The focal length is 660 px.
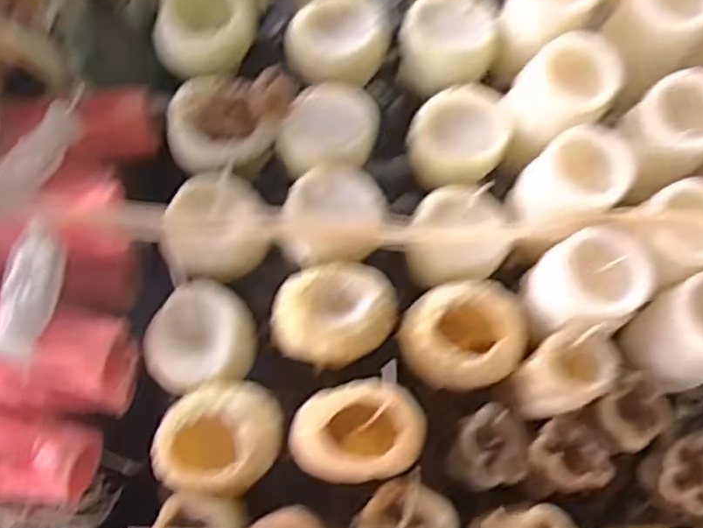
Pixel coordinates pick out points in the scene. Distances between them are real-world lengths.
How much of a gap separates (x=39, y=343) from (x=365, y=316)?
0.22 meters

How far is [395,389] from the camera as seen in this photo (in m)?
0.42

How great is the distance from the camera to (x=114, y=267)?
0.48m

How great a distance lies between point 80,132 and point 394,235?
0.878 feet

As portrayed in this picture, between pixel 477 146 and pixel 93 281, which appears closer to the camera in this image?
pixel 93 281

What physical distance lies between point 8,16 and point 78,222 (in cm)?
21.3

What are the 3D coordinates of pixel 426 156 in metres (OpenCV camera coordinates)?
(0.055, -0.081, 0.512)

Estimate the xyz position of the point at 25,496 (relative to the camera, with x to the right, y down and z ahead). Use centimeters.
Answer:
(-23.3, 16.6, 45.1)

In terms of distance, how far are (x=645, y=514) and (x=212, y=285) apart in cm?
34.7

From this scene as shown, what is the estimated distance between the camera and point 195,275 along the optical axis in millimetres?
458

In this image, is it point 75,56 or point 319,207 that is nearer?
point 319,207

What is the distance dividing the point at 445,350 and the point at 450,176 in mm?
140

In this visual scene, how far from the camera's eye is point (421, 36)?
53.9cm

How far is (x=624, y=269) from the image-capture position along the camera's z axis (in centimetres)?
44.4

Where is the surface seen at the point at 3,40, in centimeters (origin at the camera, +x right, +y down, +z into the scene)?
(-27.4, -17.4, 51.3)

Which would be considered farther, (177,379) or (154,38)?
(154,38)

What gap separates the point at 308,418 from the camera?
16.44 inches

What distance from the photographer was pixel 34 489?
44.6 cm

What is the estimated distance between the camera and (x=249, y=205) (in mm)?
482

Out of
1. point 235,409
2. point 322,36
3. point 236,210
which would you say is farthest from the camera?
point 322,36

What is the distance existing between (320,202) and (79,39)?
27.2cm

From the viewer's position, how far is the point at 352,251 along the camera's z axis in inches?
18.45

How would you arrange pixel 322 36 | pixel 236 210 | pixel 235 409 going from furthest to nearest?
pixel 322 36, pixel 236 210, pixel 235 409
